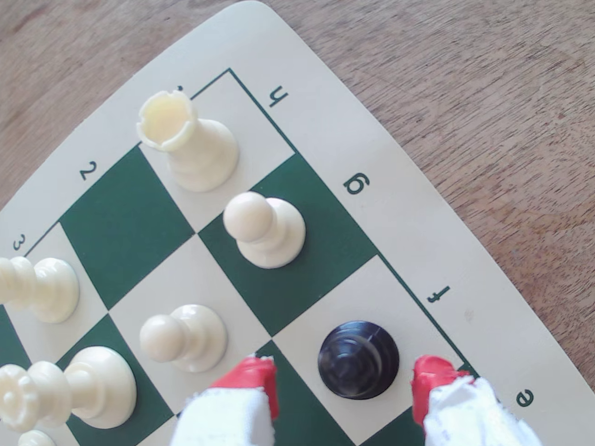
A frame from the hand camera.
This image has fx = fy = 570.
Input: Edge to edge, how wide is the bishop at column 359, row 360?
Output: 2.1cm.
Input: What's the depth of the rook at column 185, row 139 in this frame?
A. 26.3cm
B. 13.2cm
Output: B
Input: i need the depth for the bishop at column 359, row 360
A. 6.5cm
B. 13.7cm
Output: B
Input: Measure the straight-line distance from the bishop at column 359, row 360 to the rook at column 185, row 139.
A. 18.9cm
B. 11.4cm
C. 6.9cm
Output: C
